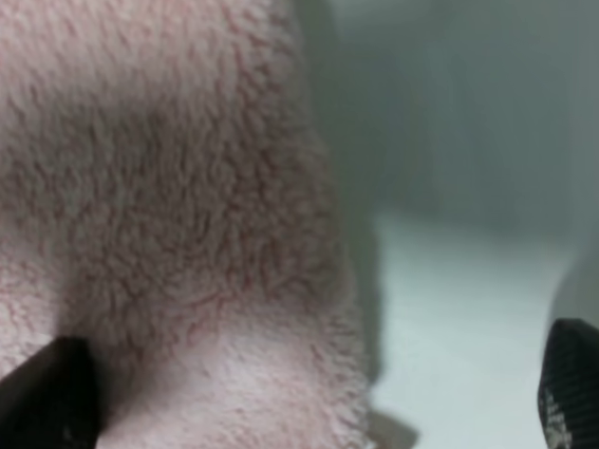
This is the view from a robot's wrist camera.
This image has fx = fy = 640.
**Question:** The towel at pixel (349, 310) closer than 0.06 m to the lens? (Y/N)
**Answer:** N

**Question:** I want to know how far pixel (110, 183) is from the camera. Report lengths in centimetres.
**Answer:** 9.7 cm

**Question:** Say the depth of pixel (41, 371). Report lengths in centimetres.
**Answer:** 10.4 cm

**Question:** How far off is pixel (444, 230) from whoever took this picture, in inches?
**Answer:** 4.4 in

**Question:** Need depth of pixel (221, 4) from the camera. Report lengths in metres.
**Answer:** 0.086 m

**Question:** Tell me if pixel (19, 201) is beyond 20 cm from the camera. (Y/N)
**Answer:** N

